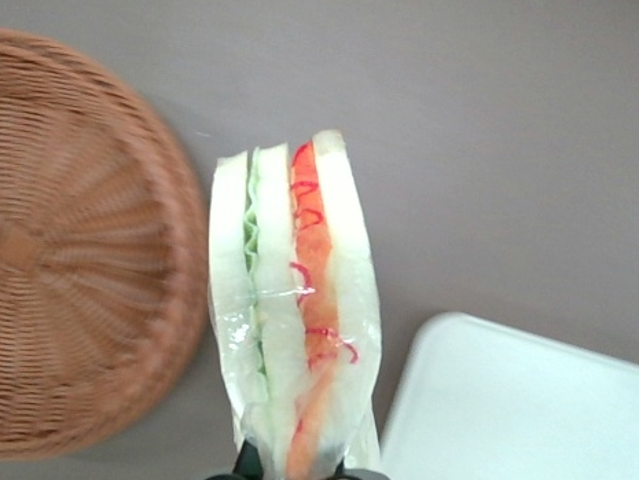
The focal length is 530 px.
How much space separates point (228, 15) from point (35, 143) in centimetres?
17.0

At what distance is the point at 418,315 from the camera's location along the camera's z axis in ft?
1.42

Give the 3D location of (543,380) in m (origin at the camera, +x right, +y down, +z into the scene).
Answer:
(0.190, 0.119, 0.436)

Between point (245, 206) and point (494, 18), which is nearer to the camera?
point (245, 206)

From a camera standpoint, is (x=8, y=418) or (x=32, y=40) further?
(x=8, y=418)

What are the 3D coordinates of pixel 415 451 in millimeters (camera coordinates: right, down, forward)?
(82, 180, 439)

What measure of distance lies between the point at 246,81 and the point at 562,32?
24.7 cm

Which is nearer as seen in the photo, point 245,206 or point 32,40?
point 245,206

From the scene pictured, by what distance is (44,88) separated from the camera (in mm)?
381

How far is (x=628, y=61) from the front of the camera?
0.42 metres

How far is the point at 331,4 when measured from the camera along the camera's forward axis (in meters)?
0.41

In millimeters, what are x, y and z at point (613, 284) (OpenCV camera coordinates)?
(246, 37, 433)

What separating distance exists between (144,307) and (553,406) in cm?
34.6

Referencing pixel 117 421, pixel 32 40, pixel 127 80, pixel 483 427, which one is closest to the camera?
pixel 32 40

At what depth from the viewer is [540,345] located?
434mm

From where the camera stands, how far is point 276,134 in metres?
0.42

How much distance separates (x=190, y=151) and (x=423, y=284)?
0.21 meters

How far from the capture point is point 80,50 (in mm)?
408

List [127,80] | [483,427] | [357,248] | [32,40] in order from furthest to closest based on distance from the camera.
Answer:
[483,427] → [127,80] → [32,40] → [357,248]

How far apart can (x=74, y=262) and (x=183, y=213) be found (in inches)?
4.27

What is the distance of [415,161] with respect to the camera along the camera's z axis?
42.2 centimetres

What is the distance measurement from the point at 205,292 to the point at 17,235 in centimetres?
15.7

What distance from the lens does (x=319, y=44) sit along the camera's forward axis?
412 mm
